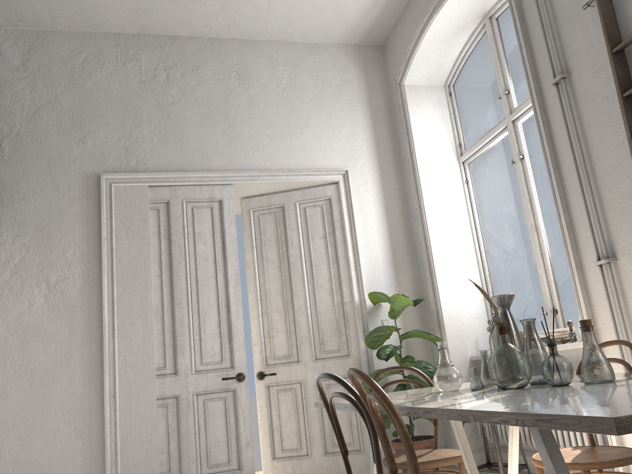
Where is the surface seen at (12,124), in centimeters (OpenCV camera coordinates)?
(-276, -107, 498)

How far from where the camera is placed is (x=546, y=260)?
14.3 ft

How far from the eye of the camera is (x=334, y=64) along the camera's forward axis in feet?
19.5

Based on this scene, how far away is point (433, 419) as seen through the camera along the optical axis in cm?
310

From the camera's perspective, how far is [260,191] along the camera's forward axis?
5.63 m

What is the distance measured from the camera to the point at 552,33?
11.2ft

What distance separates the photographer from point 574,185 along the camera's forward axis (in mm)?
3340

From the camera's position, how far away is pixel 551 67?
3.43 meters

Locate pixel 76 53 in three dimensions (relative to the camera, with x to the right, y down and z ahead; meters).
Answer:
(-2.31, -1.82, 5.30)

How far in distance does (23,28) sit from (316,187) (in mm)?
3195

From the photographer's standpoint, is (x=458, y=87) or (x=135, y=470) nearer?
(x=135, y=470)

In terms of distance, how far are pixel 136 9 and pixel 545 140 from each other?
3874 mm

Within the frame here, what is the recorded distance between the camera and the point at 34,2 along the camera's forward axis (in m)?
4.92

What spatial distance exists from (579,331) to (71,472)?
3.99 metres

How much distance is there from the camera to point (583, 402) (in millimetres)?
1227

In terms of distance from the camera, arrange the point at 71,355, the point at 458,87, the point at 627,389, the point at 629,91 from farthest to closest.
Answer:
the point at 458,87, the point at 71,355, the point at 629,91, the point at 627,389

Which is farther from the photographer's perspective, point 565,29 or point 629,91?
point 565,29

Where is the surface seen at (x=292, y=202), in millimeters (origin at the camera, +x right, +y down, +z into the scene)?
(-245, -401, 5632)

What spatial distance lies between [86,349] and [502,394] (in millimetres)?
3813

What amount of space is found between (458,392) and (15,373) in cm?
377

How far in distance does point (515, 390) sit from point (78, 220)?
4.14 meters

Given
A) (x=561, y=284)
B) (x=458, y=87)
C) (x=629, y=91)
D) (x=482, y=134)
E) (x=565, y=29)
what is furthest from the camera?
(x=458, y=87)

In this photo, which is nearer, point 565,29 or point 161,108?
point 565,29
